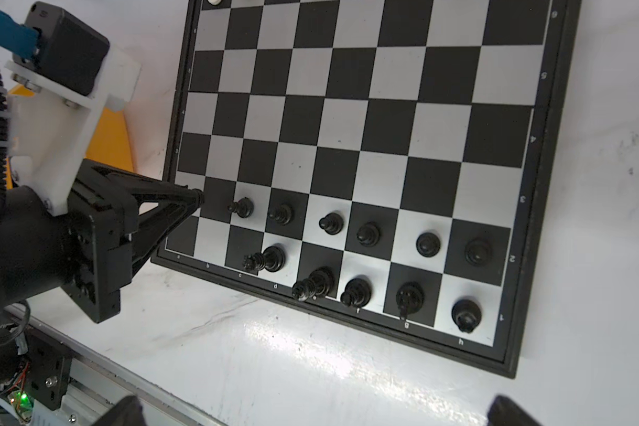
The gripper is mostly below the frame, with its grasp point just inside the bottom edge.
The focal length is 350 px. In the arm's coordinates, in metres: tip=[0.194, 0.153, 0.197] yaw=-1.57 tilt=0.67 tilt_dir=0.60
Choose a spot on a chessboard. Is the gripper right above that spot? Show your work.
Chessboard: pixel (365, 115)
Where the gripper would land: (401, 315)
Error right in the image ~ -0.027 m
Error up in the image ~ 0.132 m
Image right, in the arm's axes = (cos(yaw), sin(yaw)) = (cos(-1.57), sin(-1.57)) = (0.001, -1.000)
Image up, in the arm's axes = (-sin(yaw), cos(yaw)) = (1.000, 0.001)
Move = error right * image right + error up * image up = -0.027 * (0.001, -1.000) + 0.132 * (1.000, 0.001) = (0.132, 0.027) m
New position = tip + move = (0.194, 0.153) + (0.132, 0.027) = (0.326, 0.180) m
Length of the move = sqrt(0.132**2 + 0.027**2) = 0.135 m
Lined up (within 0.02 m)? 0.135 >= 0.02, so no
